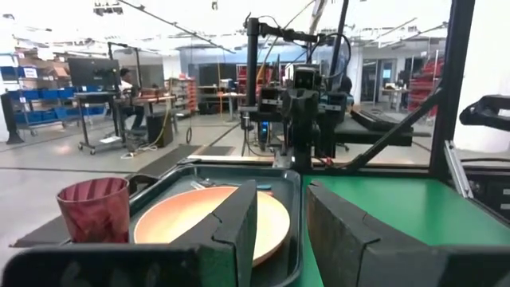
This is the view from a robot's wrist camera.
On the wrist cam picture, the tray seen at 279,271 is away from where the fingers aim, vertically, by 0.24 metres down.
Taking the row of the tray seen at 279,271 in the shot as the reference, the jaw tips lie above it.
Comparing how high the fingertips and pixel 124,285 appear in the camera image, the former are higher.
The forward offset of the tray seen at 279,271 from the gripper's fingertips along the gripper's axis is 0.19 metres.
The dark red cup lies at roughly 0.31 metres from the camera.
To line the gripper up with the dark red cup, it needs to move 0.21 metres left.
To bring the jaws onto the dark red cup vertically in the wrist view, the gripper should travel 0.11 metres down.
